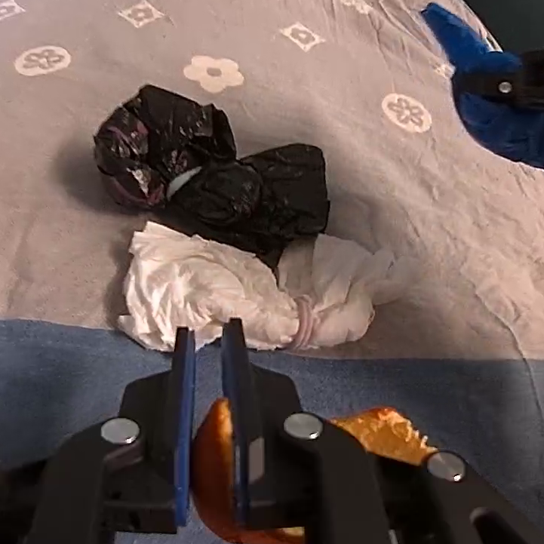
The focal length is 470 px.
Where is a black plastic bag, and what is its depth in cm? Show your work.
Position in the image: (164, 149)
Edge pixels: (99, 128), (326, 218)
Apparent size = √((326 − 99)² + (218 − 128)²) = 244 px
Actual size ≈ 12.4 cm
Distance from the camera = focal length × actual size ÷ apparent size = 470 × 12.4 ÷ 244 = 23.9 cm
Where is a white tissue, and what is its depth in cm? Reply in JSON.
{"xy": [193, 282], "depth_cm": 18.8}
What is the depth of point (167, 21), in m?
0.382
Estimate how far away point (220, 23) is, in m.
0.388
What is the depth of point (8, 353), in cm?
17.4
